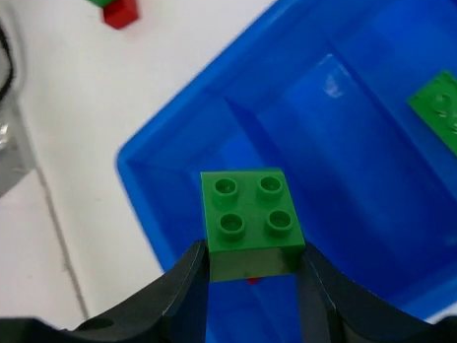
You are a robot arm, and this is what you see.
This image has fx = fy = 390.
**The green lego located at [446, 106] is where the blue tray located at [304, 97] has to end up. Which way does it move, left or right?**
right

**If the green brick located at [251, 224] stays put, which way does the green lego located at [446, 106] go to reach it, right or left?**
left

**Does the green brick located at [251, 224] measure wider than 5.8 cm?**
No.

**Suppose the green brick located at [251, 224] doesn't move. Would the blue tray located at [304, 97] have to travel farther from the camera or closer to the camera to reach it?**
closer

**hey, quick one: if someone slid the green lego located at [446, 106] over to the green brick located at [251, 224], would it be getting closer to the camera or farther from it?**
closer

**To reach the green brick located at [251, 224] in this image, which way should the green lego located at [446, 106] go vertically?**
down

